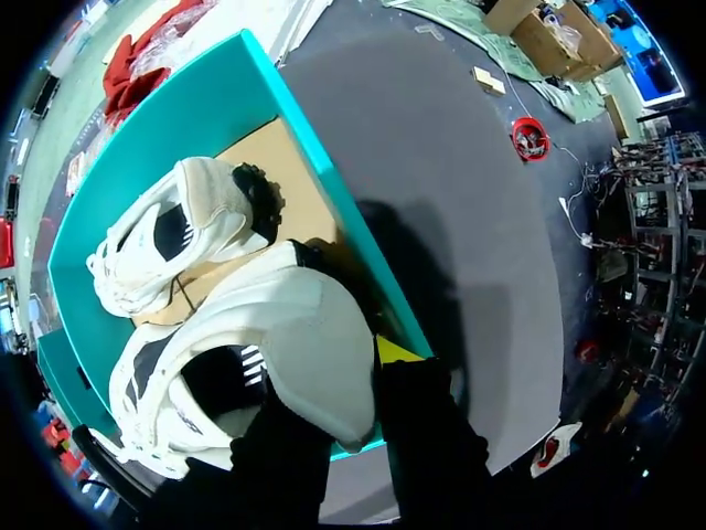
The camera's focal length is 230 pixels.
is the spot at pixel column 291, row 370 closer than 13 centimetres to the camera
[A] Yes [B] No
A
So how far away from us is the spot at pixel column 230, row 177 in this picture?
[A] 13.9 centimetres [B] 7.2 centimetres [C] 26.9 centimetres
A
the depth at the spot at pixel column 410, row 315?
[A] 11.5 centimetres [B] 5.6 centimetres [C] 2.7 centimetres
A
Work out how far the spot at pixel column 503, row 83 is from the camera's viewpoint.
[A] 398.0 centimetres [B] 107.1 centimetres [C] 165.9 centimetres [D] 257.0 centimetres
B
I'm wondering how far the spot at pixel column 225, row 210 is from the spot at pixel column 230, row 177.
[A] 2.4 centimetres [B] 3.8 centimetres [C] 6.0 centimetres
A
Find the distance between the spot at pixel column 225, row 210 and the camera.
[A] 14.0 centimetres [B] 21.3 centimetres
A
